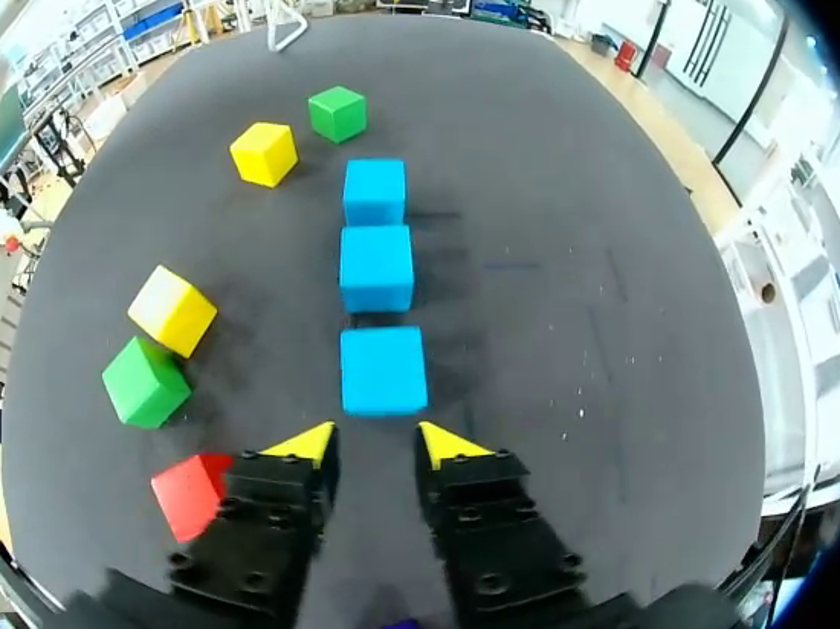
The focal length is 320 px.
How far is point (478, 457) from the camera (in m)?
0.08
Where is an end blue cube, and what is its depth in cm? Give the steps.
Pixel: (384, 371)
Endpoints: (384, 327), (384, 416)
Size in the image = 416 - 327 = 89 px
Real size: about 3.2 cm
Distance = focal length * real size / size in the image = 320 * 3.2 / 89 = 11.5 cm
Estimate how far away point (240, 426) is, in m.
0.13
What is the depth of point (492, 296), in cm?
15.8
